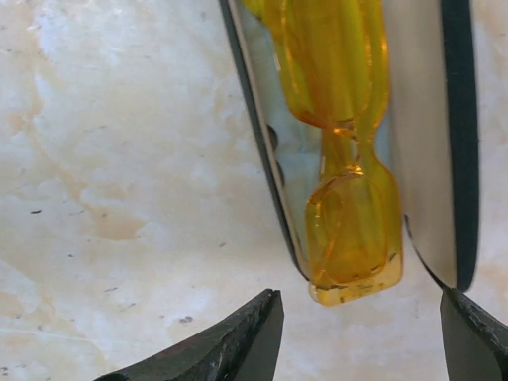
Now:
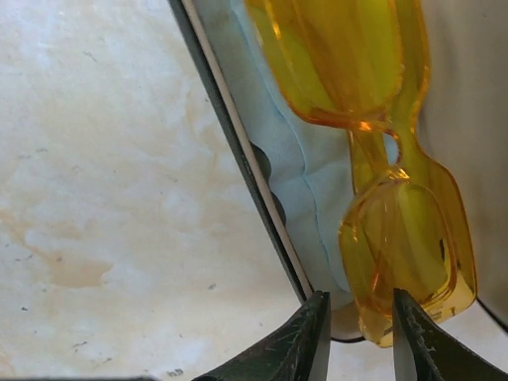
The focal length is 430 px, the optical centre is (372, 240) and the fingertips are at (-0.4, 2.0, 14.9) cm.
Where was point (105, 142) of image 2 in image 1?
[151, 123]
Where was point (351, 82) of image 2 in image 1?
[331, 98]
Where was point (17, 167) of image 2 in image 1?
[82, 139]
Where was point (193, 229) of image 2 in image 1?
[212, 196]
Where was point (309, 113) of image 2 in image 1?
[300, 114]
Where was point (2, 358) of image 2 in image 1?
[46, 299]
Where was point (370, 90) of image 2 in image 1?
[345, 105]
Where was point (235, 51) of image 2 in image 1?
[264, 56]
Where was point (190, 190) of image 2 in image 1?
[212, 164]
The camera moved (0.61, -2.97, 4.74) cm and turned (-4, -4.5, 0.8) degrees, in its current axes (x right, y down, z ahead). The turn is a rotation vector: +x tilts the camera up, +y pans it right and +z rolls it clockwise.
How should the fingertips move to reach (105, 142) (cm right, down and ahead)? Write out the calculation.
Match in image 1: (151, 123)
Lens distortion: small
With the camera's turn undone = (151, 123) rotated by (4, 4.5, -0.8) degrees = (186, 98)
Disparity in x = 186 - 105 = 81 px
Pixels from centre = 186 - 372 = -186 px
Depth = (focal length * move right - pixels from centre * move ahead) / disparity = (430 * 0.61 - (-186) * 4.74) / 81 = (262.3 - (-881.64)) / 81 = 1143.94 / 81 = 14.1 cm
Right of the camera ≈ -8.9 cm
Down from the camera ≈ -3.3 cm
Offset = (right, down, depth) - fingertips = (-8.9, -3.3, 14.1) - (-0.4, 2.0, 14.9) = (-8.5, -5.3, -0.8) cm
Between the fingers? no
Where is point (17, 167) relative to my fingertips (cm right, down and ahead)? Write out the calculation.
Match in image 1: (82, 139)
Lens distortion: small
With the camera's turn undone = (82, 139) rotated by (4, 4.5, -0.8) degrees = (123, 116)
Disparity in x = 123 - 17 = 106 px
Pixels from centre = 123 - 372 = -249 px
Depth = (focal length * move right - pixels from centre * move ahead) / disparity = (430 * 0.61 - (-249) * 4.74) / 106 = (262.3 - (-1180.26)) / 106 = 1442.56 / 106 = 13.6 cm
Right of the camera ≈ -11.4 cm
Down from the camera ≈ -2.3 cm
Offset = (right, down, depth) - fingertips = (-11.4, -2.3, 13.6) - (-0.4, 2.0, 14.9) = (-11.0, -4.3, -1.3) cm
Between the fingers? no
